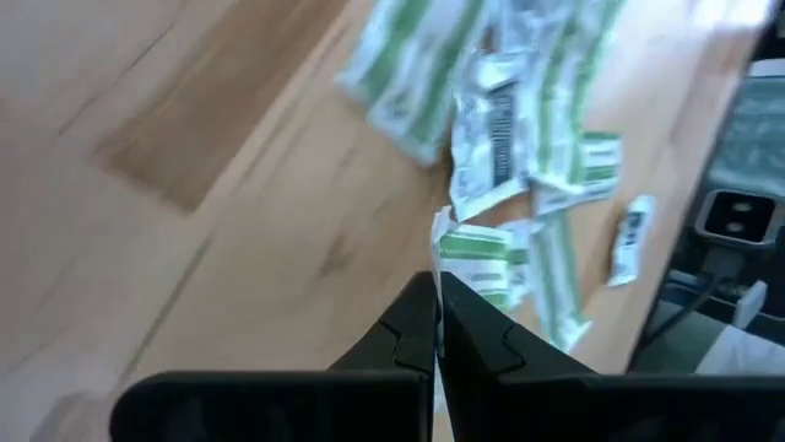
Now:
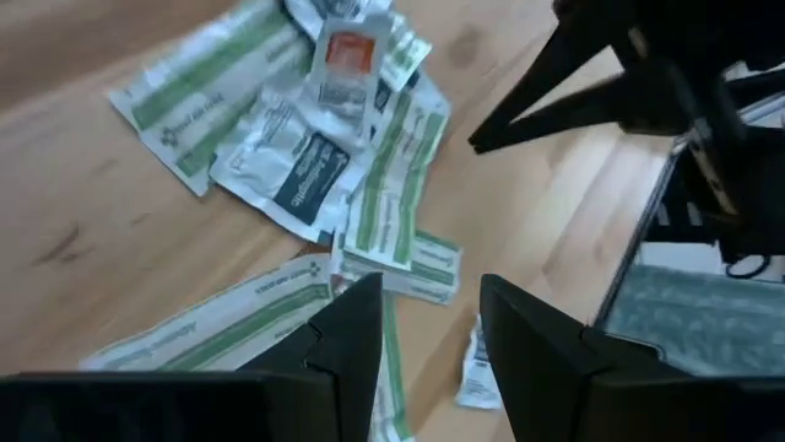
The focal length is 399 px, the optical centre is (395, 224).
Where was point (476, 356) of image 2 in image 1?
[624, 243]
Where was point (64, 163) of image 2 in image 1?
[316, 170]
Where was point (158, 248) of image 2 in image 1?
[401, 229]
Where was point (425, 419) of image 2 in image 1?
[585, 307]
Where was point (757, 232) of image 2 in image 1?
moved
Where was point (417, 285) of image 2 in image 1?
[587, 190]
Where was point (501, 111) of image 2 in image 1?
moved
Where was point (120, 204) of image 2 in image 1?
[366, 196]
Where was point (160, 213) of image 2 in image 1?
[396, 193]
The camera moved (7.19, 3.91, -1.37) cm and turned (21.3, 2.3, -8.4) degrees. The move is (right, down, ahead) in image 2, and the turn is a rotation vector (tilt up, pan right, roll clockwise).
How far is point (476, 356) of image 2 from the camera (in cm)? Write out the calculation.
Same point in image 1: (624, 243)
Lens distortion: small
Corrected for the turn = (624, 243) rotated by (-21.3, -2.3, 8.4) degrees = (610, 436)
Shift in x = 610 - 476 = 134 px
Pixels from centre = 610 - 395 = 215 px
Depth = (focal length * move right - pixels from centre * move ahead) / shift = (399 * 7.19 - 215 * (-1.37)) / 134 = (2868.81 - (-294.55)) / 134 = 3163.36 / 134 = 23.6 cm
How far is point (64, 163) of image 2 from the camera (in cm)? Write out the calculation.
Same point in image 1: (316, 170)
Lens distortion: small
Corrected for the turn = (316, 170) rotated by (-21.3, -2.3, 8.4) degrees = (296, 307)
Shift in x = 296 - 64 = 232 px
Pixels from centre = 296 - 395 = -99 px
Depth = (focal length * move right - pixels from centre * move ahead) / shift = (399 * 7.19 - (-99) * (-1.37)) / 232 = (2868.81 - 135.63) / 232 = 2733.18 / 232 = 11.8 cm
